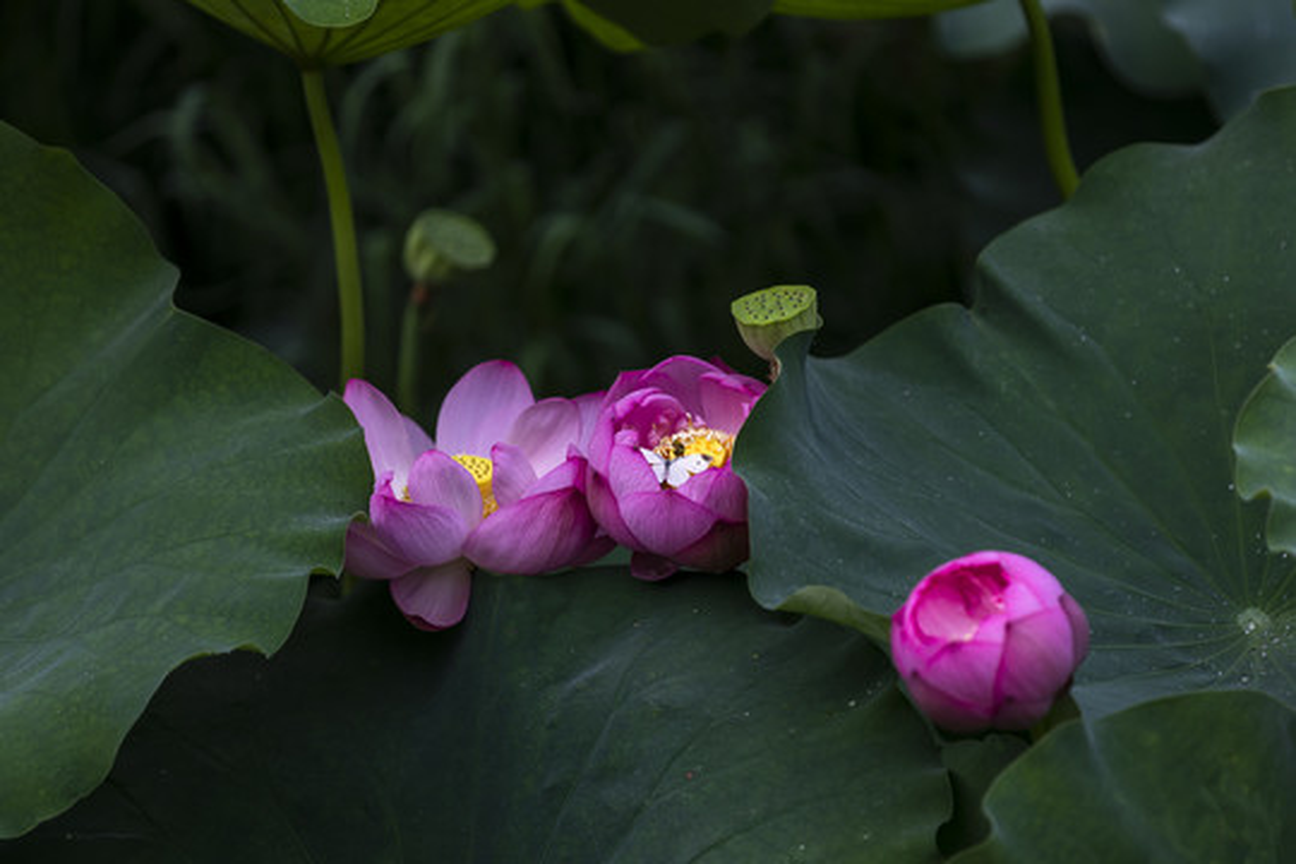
- Not the length, the width: how wide is the pink lotus flower at pixel (x=471, y=490)?
1. 0.20 metres
2. 0.29 metres
- 1
- How far is the lotus seed pod at pixel (x=445, y=246) from me, looking through this camera?
1. 1.95 metres
2. 3.05 metres
- 1
- Tell me how far into the scene the pink petal at pixel (x=534, y=534) sits, measured from the camera.
1. 0.27 metres
2. 1.49 metres
3. 0.47 metres
4. 0.84 metres
- 2
- From this photo, how wide is the pink petal at pixel (x=534, y=534)?
1. 0.05 metres
2. 0.10 metres
- 1
